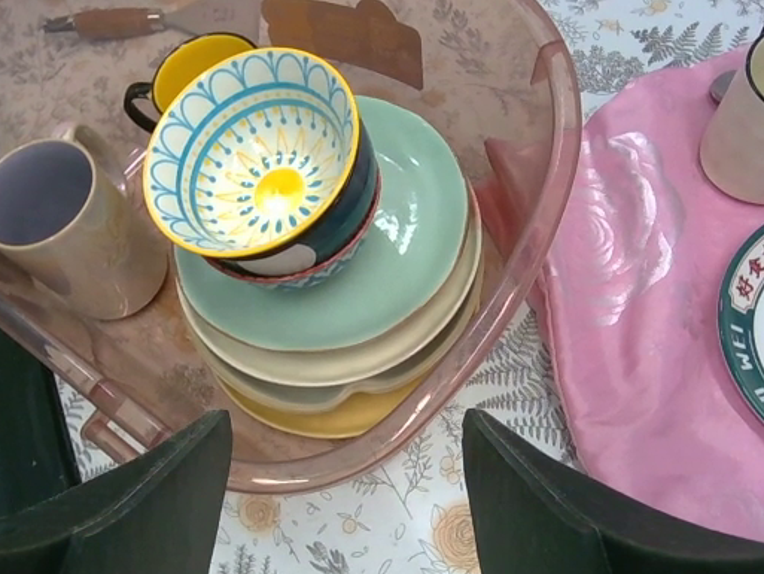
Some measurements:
Robot, is the pink cloth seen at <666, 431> under 20 centimetres from your finger tips? Answer yes or no. No
Suppose you drive the end effector forward by 14 centimetres. Would you still come up short of the yellow-and-blue patterned bowl seen at <252, 149>? Answer yes or no. Yes
Lateral offset, tool tip to the yellow-and-blue patterned bowl seen at <252, 149>? (Unit: cm) Use signs: + is right. -6
If the end effector travels 26 centimetres straight along where it's pointed, does it stop short of the yellow mug? Answer yes or no. Yes
How far should the hand move laterally to line up with the yellow mug? (Unit: cm) Count right as positive. -12
